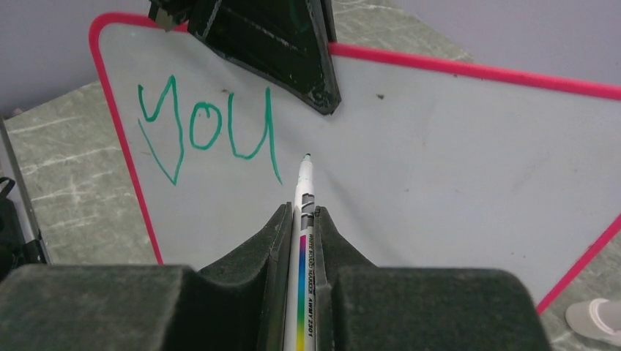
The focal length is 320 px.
Is the marker at (303, 179) less than 4 in out from the lens? Write 1 for yes and 0 for no.
0
Is the whiteboard at (439, 146) less than 10 in out from the lens? Write 1 for yes and 0 for no.
1
Is the point at (313, 281) less than 7 in out from the lens? Write 1 for yes and 0 for no.
1
Is the point at (63, 156) less than 10 in out from the lens? Write 1 for yes and 0 for no.
0
